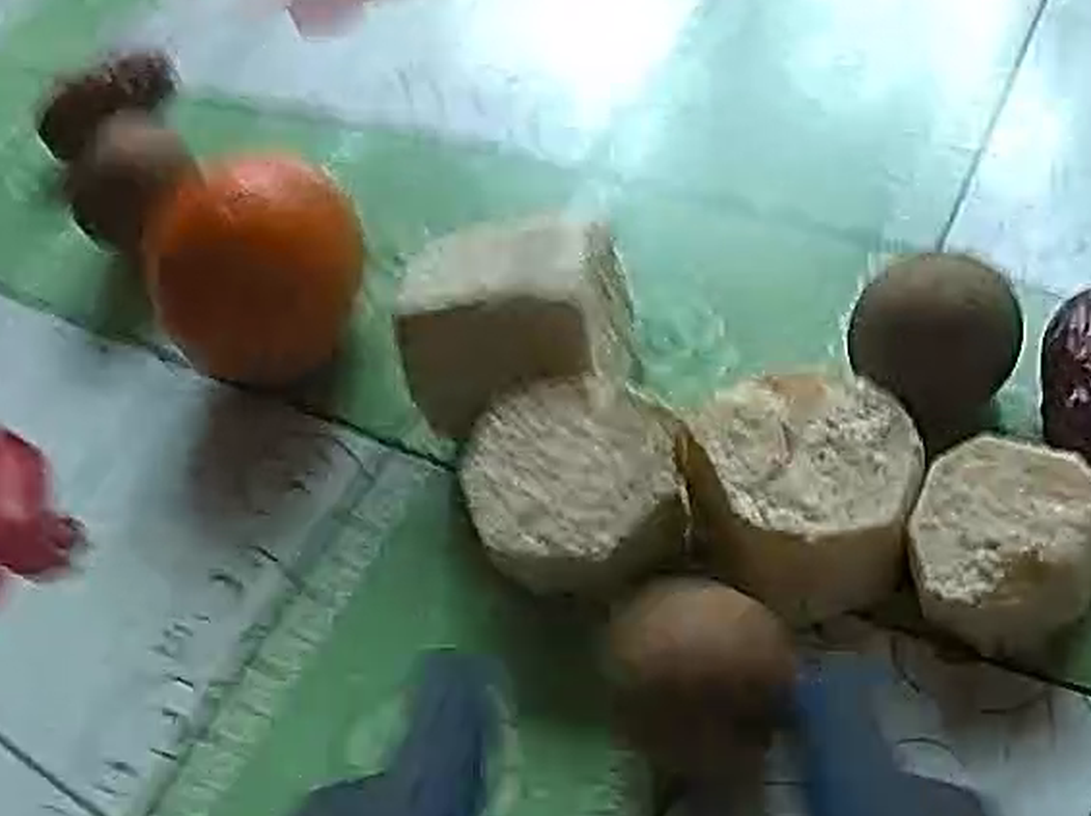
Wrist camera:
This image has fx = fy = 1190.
(1) If you spun the picture half a turn, which of the brown round fruit @ <935, 326> or the small brown fruit @ <703, 658> would sit higher in the frame?
Solution: The small brown fruit
(2) A horizontal line sweeps down the photo from the top edge. Which of the brown round fruit @ <935, 326> or the small brown fruit @ <703, 658> does it touch first?
Solution: The brown round fruit
(3) If the wrist turned the camera away from the brown round fruit @ <935, 326>, would it be turning left or right?
Solution: Left
